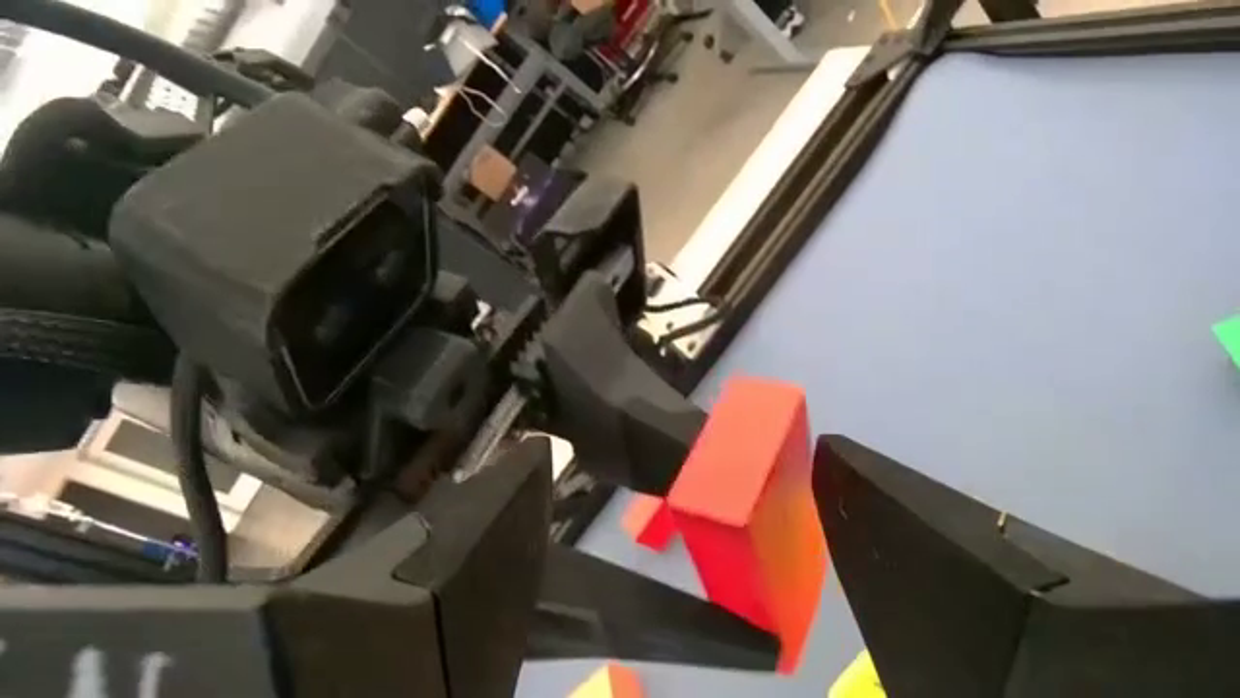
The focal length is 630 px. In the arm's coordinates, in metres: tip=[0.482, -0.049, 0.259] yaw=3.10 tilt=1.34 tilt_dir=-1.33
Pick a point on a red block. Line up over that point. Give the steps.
Red block: at (746, 493)
Where the gripper would land: (691, 465)
Gap right in the picture ≈ 0.007 m
Gap up in the picture ≈ -0.008 m
Picture right, in the arm's axes = (cos(yaw), sin(yaw)) = (cos(3.10), sin(3.10)) = (-0.999, 0.042)
Picture up, in the arm's axes = (-sin(yaw), cos(yaw)) = (-0.042, -0.999)
Move = gap right × picture right + gap up × picture up = 0.007 × (-0.999, 0.042) + (-0.008) × (-0.042, -0.999) = (-0.007, 0.008) m
New position = tip + move = (0.482, -0.049) + (-0.007, 0.008) = (0.475, -0.041) m
Length of the move = √((-0.007)² + 0.008²) = 0.011 m
Lined up before moving (within 0.02 m)? 0.011 < 0.02, so yes
